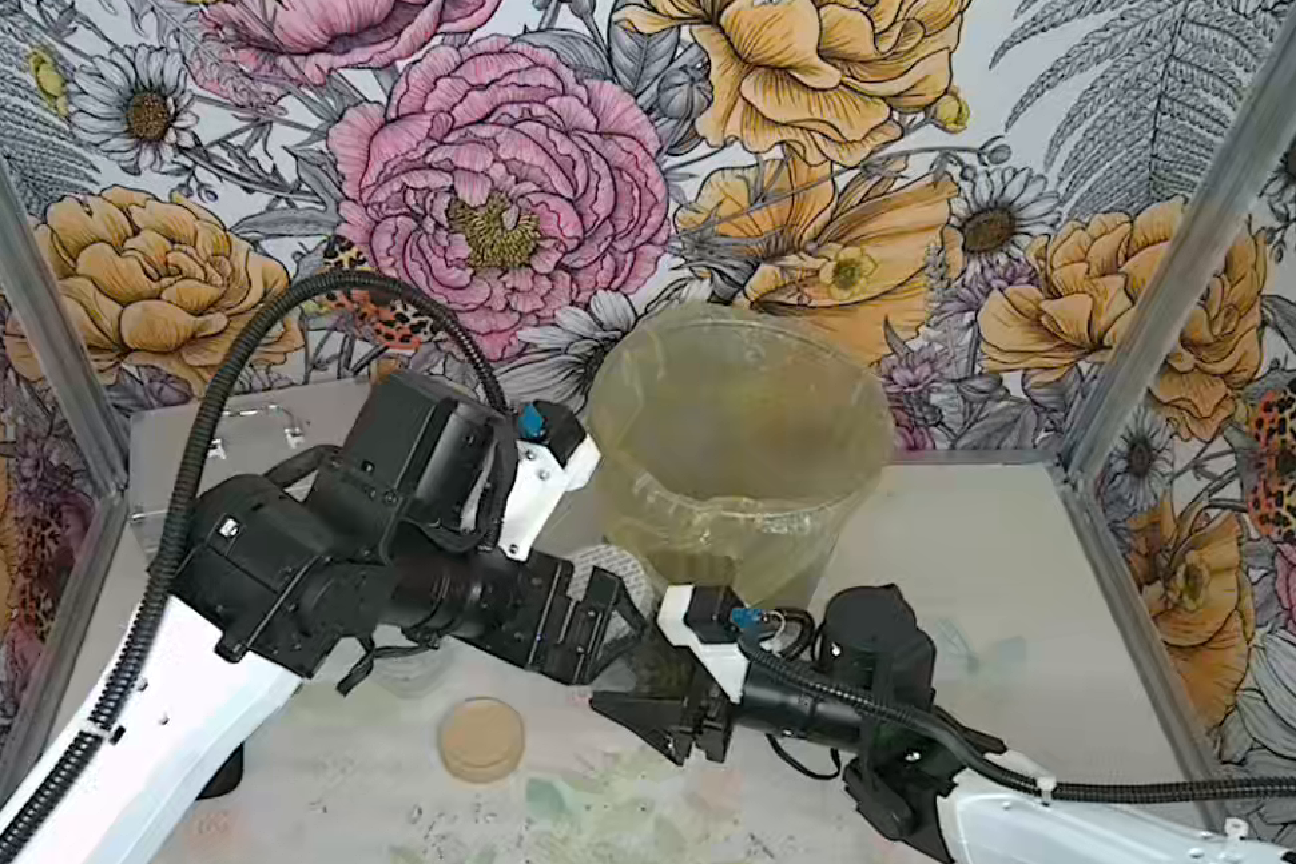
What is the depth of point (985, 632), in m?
1.076
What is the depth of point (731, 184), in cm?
100.4
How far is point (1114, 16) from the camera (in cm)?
88.8
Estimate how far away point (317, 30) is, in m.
0.891
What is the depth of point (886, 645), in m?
0.631
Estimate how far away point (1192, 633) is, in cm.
107.3
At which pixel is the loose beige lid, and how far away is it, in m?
(480, 739), 0.996 m
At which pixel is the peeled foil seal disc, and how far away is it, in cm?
(589, 861), 91.6 cm
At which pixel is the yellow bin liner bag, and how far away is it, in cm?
(735, 442), 102.3 cm
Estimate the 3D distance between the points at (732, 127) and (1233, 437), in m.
0.583
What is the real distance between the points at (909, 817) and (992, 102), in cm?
68.1
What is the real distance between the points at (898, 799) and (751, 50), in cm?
66.2
